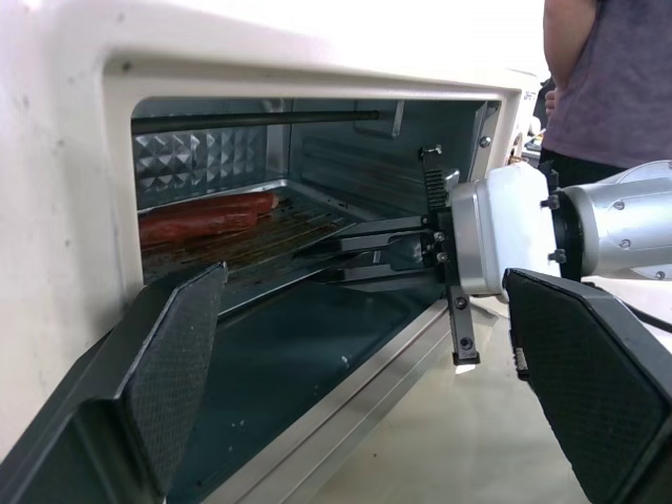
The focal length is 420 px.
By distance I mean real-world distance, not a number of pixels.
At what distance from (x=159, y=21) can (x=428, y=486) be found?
24.3cm

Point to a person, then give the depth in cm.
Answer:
(609, 74), 85.4 cm

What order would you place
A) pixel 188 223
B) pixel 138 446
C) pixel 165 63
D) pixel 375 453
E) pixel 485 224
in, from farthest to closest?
1. pixel 188 223
2. pixel 375 453
3. pixel 485 224
4. pixel 165 63
5. pixel 138 446

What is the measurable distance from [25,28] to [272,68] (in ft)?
0.170

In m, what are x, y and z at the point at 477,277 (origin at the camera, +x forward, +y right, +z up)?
(0.170, 0.058, -0.010)

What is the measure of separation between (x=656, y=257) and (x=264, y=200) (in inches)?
12.25

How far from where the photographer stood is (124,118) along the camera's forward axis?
8.2 centimetres

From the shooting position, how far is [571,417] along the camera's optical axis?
0.243ft

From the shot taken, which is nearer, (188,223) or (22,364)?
(22,364)

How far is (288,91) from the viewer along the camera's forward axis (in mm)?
118

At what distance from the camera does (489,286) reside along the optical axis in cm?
16.8

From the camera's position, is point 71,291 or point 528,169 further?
point 528,169

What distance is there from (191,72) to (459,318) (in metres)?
0.163

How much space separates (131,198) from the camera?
85 mm

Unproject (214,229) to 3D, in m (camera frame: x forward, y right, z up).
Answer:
(0.348, -0.102, 0.020)

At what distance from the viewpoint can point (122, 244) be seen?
0.085 metres

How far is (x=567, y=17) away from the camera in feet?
2.821

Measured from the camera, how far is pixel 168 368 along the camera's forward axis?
6.9 cm
